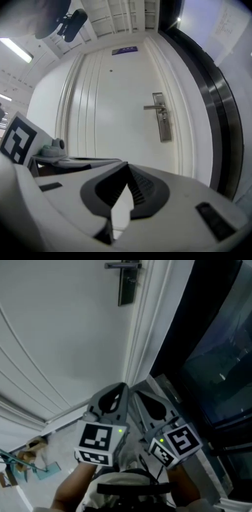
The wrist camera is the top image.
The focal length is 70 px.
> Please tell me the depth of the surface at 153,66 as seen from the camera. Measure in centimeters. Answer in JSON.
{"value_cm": 49.4}
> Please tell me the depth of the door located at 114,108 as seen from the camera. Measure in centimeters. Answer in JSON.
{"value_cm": 49.4}
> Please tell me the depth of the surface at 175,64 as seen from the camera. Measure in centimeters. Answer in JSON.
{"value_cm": 43.6}
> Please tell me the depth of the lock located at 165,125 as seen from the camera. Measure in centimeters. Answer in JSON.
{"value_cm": 41.2}
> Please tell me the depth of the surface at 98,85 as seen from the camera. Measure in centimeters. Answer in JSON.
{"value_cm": 55.0}
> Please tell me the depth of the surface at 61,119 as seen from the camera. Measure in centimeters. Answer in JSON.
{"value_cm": 51.5}
